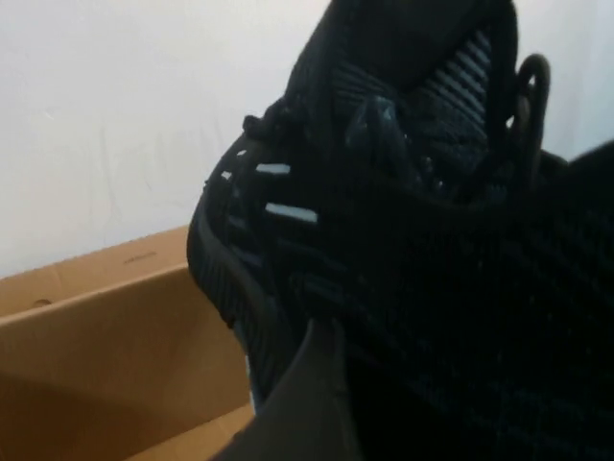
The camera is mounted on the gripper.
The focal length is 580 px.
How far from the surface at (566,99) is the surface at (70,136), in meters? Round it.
Approximately 0.79m.
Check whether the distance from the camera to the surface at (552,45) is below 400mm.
No.
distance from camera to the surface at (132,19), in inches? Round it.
Approximately 20in.
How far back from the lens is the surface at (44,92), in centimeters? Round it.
Approximately 50cm.
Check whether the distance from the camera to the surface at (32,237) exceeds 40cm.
Yes.
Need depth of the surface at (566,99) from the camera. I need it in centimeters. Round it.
Approximately 96cm.
